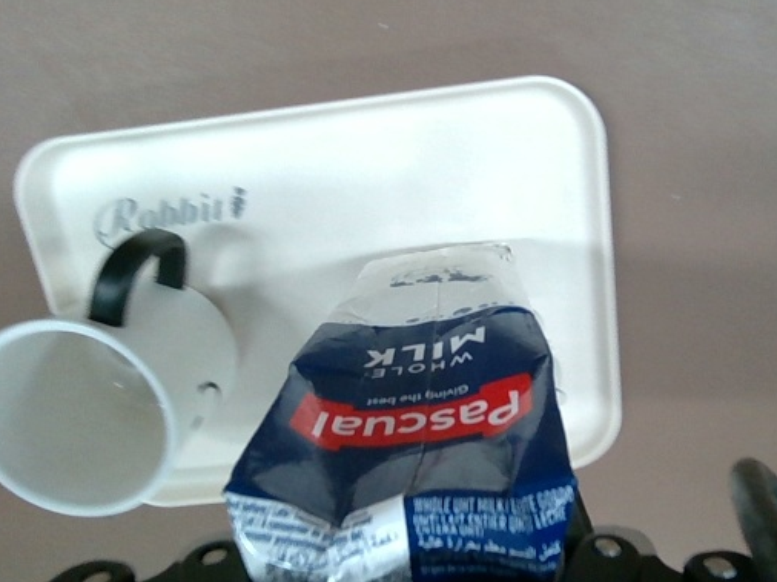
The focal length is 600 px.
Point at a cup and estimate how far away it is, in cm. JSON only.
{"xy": [88, 404], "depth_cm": 31.4}
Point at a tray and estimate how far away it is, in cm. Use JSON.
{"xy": [283, 200], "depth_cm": 31.6}
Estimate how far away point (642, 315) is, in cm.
33.5
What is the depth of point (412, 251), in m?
0.32
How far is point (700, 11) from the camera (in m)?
0.29
